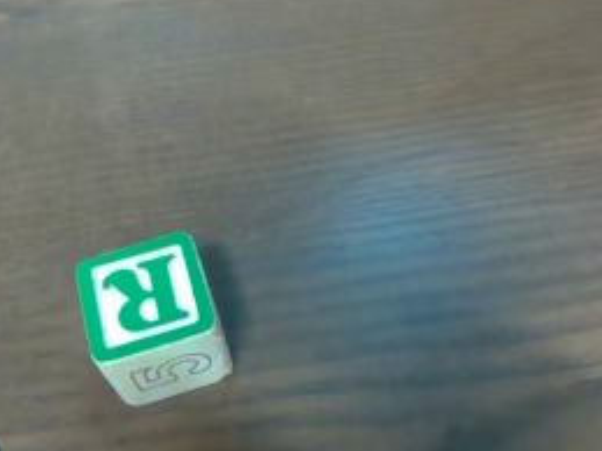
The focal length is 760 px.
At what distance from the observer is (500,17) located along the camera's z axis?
0.275m

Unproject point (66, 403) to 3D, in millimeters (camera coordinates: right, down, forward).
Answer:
(-62, 47, 206)

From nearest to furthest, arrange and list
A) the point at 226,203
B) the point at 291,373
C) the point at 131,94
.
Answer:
the point at 291,373 → the point at 226,203 → the point at 131,94

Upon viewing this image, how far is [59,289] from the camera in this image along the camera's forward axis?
225 mm

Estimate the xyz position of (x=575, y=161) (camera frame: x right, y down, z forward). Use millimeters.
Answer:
(88, -21, 237)

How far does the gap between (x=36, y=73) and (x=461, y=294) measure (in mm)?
168

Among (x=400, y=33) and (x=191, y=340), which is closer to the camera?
(x=191, y=340)

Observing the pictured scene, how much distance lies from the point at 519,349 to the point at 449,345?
1.9 centimetres

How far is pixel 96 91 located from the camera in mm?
266

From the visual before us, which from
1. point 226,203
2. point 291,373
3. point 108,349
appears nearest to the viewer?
point 108,349

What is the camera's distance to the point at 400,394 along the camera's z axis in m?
0.200

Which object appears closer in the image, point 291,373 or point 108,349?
point 108,349

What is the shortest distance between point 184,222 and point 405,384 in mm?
84

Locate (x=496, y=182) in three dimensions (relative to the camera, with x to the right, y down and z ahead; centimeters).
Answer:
(6.2, -1.4, 23.5)

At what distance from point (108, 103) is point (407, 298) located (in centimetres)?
12.4

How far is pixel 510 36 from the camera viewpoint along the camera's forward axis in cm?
26.9

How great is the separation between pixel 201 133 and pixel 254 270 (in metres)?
0.056

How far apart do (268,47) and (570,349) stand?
14.7 centimetres

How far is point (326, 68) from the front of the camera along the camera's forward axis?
0.872ft

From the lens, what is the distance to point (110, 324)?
18.3 centimetres

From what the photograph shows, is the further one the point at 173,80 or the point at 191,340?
the point at 173,80

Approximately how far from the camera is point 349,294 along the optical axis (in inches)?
8.56

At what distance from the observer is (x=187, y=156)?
0.248 meters
